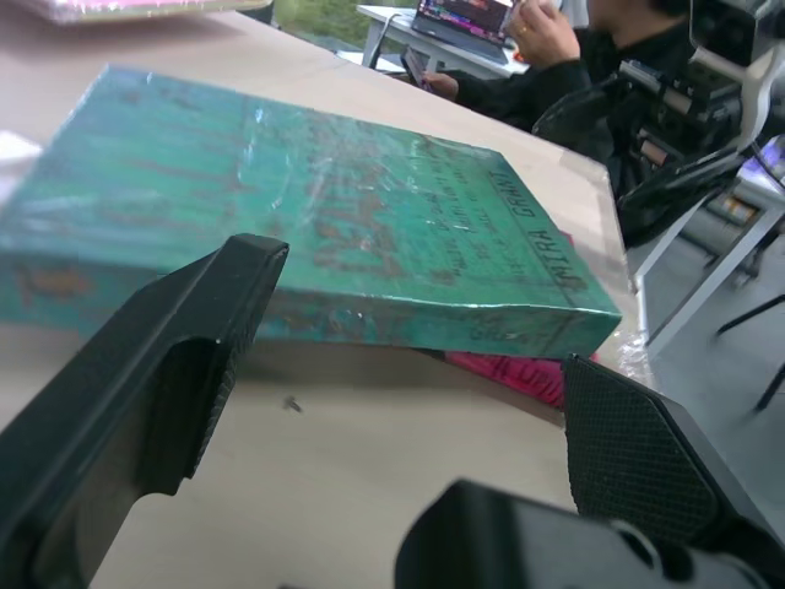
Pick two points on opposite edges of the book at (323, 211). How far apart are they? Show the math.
True size ≈ 23.3 cm
Edges: (13, 196), (552, 223)
Size in pixels = √((552 − 13)² + (223 − 196)²) = 540 px
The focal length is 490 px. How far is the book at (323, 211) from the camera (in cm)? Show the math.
Depth = focal length × true size / size in pixels = 490 × 23.3 / 540 = 21.1 cm
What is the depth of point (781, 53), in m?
0.258
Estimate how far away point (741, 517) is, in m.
0.060
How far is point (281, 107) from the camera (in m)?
0.267
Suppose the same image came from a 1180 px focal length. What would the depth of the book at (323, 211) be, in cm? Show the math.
Depth = focal length × true size / size in pixels = 1180 × 23.3 / 540 = 50.9 cm
